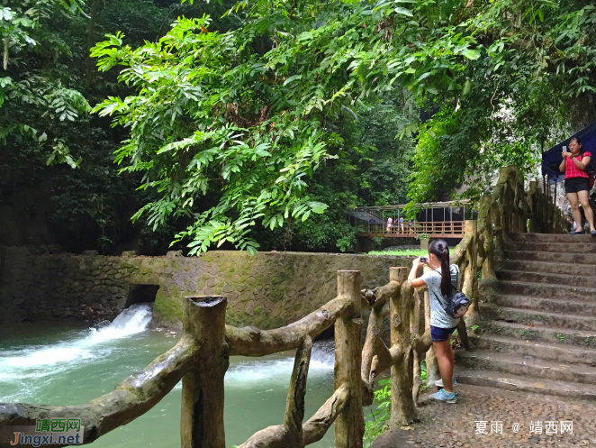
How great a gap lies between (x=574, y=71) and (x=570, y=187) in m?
1.54

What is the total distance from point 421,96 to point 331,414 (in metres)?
2.40

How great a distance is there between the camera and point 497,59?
441cm

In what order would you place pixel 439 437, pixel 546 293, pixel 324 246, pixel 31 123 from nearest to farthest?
pixel 439 437 → pixel 546 293 → pixel 31 123 → pixel 324 246

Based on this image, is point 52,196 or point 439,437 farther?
point 52,196

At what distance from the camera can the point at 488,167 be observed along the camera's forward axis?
9.23 meters

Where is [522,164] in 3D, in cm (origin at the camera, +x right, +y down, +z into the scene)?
(446, -118, 927)

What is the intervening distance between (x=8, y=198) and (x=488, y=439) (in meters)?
13.8

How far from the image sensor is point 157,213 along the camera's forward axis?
4140mm

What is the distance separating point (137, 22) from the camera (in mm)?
13492

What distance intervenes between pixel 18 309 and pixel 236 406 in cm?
836

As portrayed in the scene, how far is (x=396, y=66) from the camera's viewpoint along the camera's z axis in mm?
3196

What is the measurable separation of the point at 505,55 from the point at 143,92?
4.81 m

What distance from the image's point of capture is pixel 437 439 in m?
3.03

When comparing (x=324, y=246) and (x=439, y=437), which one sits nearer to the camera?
(x=439, y=437)

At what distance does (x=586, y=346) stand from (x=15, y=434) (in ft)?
15.8

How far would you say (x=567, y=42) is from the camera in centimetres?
620

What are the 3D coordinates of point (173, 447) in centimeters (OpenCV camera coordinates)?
(-138, 248, 518)

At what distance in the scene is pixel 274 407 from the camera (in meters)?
6.53

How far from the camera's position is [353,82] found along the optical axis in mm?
3738

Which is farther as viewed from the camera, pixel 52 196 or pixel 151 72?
pixel 52 196

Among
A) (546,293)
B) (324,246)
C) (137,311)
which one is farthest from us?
(324,246)

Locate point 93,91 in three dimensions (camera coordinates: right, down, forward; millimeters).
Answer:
(-5583, -3608, 12607)
